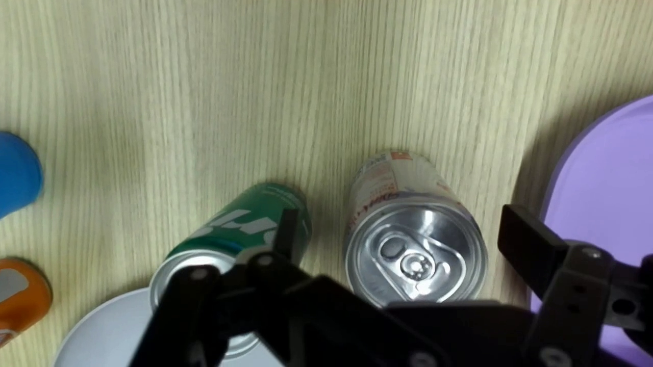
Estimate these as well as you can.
The purple tray at (602, 189) lies at roughly 9.3 inches from the camera.
The camera is separated from the green Sprite can at (250, 216) by 7.8 inches.
The distance between the lens and the spot at (534, 277) is 5.3 inches.
As the crow flies, the purple tray at (602, 189) to the silver Diet Coke can at (416, 255) is 6.5 inches.
The distance between the camera and the silver Diet Coke can at (416, 255) comes out to 5.7 inches.
